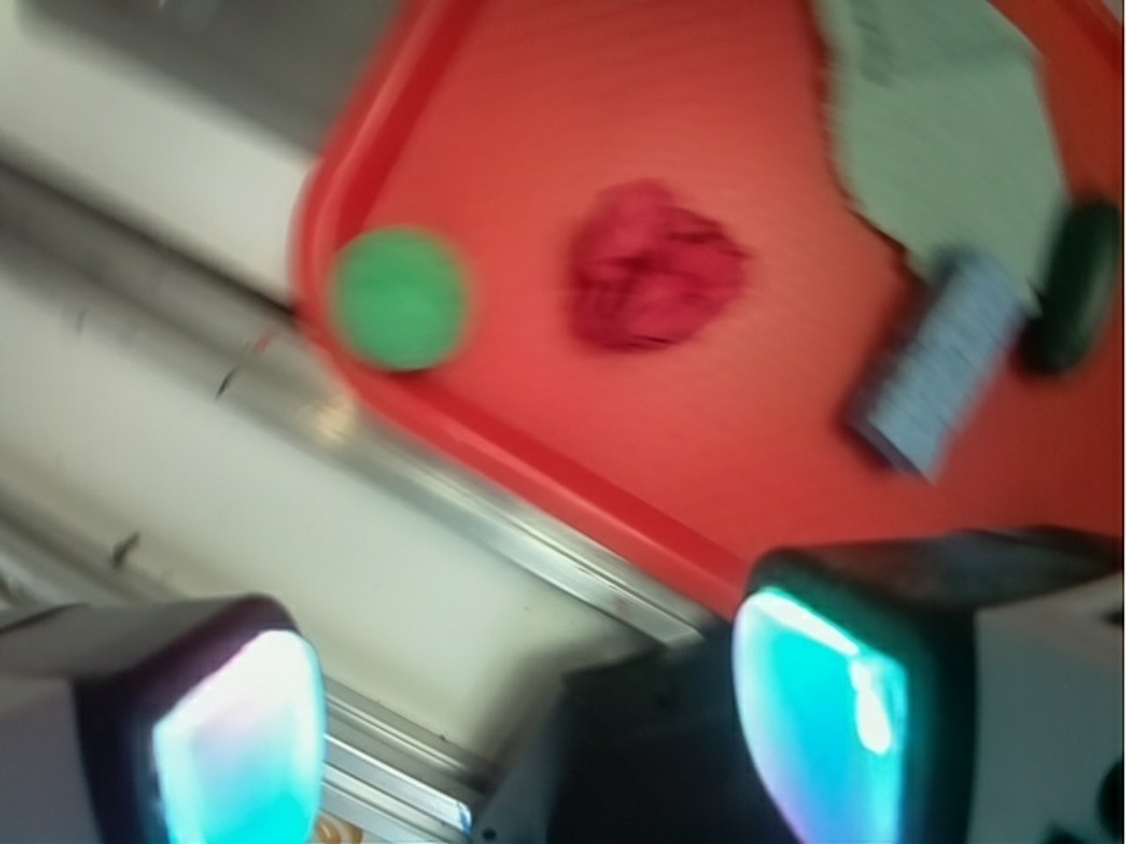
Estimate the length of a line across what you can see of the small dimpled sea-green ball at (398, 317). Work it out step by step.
True size ~ 4.7 cm
Opposite edges: (398, 231), (398, 370)
Apparent size = 370 - 231 = 139 px
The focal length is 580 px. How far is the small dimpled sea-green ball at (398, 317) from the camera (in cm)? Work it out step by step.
Distance = focal length * true size / apparent size = 580 * 4.7 / 139 = 19.6 cm
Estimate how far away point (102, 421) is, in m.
0.220
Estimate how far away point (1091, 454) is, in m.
0.227
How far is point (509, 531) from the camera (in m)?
0.224
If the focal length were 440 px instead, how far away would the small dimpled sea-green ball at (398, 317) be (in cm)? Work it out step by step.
Distance = focal length * true size / apparent size = 440 * 4.7 / 139 = 14.9 cm
